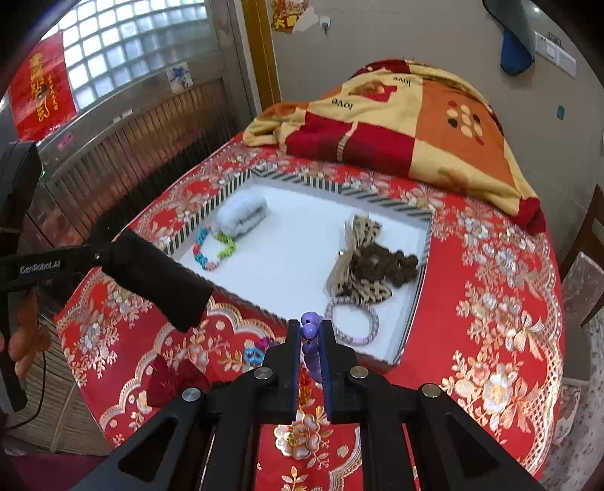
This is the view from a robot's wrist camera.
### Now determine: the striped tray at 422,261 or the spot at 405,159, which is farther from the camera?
The spot at 405,159

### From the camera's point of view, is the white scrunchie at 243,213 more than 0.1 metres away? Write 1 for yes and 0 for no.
1

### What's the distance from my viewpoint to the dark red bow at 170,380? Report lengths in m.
About 0.202 metres

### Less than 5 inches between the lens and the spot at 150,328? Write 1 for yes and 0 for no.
0

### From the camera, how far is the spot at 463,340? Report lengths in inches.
About 8.6 inches

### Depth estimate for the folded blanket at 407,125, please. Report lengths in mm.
About 398 millimetres

